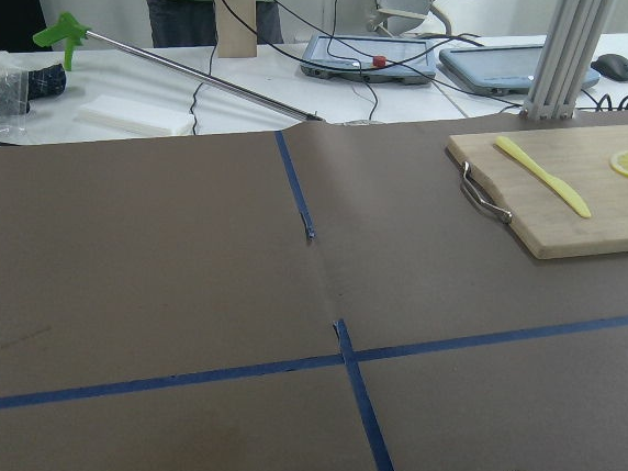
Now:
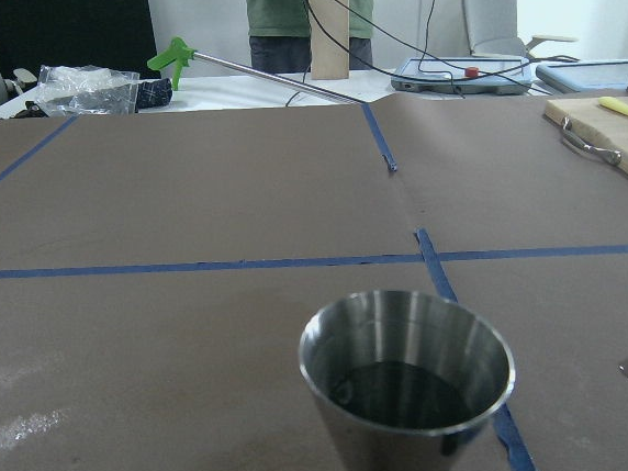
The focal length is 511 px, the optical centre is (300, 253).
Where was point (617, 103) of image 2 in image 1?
[510, 145]
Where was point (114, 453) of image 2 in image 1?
out of view
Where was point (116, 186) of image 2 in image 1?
[29, 267]
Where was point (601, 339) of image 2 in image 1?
[490, 452]
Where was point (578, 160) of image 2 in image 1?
[475, 216]
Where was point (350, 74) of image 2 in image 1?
[258, 50]
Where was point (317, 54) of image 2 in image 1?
[223, 30]
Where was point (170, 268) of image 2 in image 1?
[103, 391]
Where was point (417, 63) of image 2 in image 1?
[326, 43]
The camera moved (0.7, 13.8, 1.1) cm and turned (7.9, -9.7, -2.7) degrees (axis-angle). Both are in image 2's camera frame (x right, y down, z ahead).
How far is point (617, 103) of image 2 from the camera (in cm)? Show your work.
Match in image 1: (510, 145)
Lens distortion: small
With the camera's turn undone = (510, 145) rotated by (-7.9, 9.7, 2.7) degrees = (618, 223)
Disparity in y = 223 − 103 = 120 px
Pixels from centre = 223 − 253 = -30 px
Depth = (focal length × move down − pixels from centre × move ahead) ÷ disparity = (511 × 13.8 − (-30) × 1.1) ÷ 120 = (7051.8 − (-33)) ÷ 120 = 7084.8 ÷ 120 = 59.0 cm
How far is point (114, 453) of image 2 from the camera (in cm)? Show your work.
Match in image 1: out of view, so can't triangulate
Depth ≈ 23.4 cm
